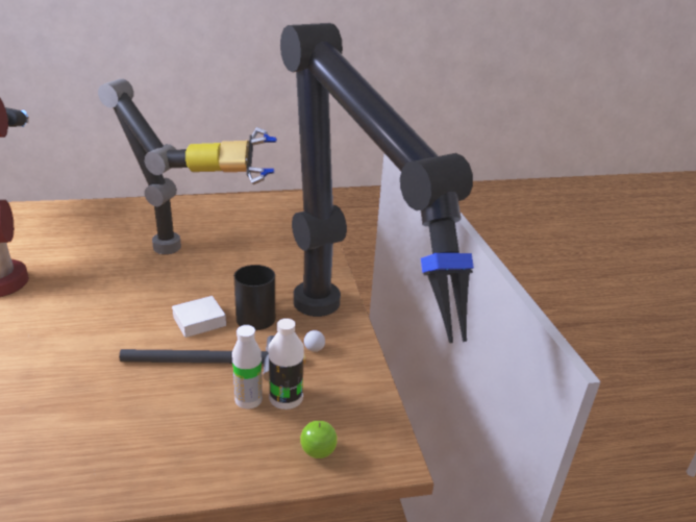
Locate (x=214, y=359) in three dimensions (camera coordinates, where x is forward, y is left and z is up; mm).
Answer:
(1150, 263, -195)

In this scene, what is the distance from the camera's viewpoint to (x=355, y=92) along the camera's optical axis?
1033mm

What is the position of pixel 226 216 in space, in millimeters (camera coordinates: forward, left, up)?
(1723, 357, 132)

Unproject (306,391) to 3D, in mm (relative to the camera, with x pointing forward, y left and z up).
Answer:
(1112, 78, -246)

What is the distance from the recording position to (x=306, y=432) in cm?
95.9

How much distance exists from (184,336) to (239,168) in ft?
1.25

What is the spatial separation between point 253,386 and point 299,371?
0.09m

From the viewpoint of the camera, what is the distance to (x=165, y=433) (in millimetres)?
1001

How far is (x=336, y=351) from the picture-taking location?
1218 millimetres

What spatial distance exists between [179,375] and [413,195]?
564 millimetres

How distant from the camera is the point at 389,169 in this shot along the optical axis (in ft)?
6.10

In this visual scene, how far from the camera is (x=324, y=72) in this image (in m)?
1.06

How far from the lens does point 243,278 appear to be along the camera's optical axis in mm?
1280

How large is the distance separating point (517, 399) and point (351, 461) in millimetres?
342

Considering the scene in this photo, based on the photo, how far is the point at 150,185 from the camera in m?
1.42

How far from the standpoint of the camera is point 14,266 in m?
1.36

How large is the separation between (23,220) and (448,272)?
1.28 metres

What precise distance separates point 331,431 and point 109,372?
0.47m
